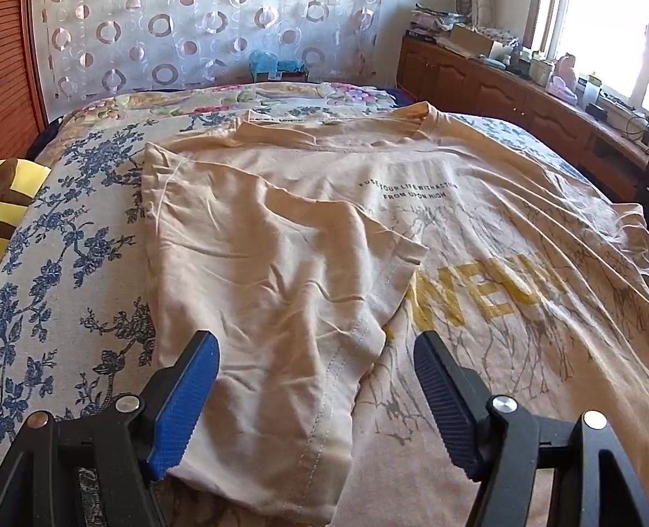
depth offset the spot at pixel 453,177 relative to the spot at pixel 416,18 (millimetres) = -1440
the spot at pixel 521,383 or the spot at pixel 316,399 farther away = spot at pixel 521,383
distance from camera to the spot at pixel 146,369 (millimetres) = 142
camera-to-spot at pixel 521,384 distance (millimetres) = 152
